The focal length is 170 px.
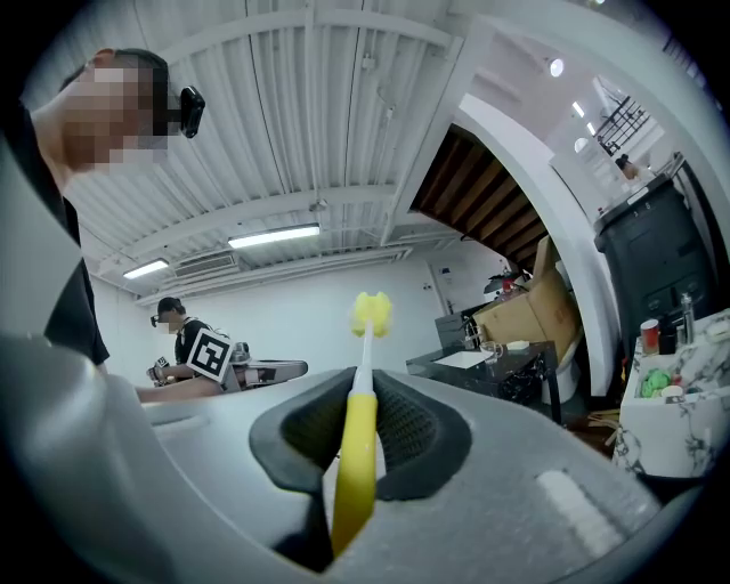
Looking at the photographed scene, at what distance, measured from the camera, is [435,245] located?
11.910 feet

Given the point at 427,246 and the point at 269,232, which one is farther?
the point at 427,246

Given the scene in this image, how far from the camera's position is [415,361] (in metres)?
1.321

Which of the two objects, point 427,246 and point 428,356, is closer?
point 428,356

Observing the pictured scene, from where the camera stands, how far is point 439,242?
3.503m

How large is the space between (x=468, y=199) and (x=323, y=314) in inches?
112.73

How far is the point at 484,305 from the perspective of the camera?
1.608 meters

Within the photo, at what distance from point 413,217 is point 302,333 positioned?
103.57 inches

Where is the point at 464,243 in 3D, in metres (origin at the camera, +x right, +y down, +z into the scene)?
(2.436, -1.076, 3.860)

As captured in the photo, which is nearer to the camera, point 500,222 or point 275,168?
point 275,168

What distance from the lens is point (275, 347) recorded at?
2.714m

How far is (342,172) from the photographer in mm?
1717

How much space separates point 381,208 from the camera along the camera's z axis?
243.2cm

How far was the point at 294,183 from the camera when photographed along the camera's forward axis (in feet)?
5.532

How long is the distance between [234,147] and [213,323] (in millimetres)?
3040

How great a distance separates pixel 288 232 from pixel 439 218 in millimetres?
2075

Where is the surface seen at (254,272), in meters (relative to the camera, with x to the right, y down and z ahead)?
(-1.885, -0.254, 2.622)
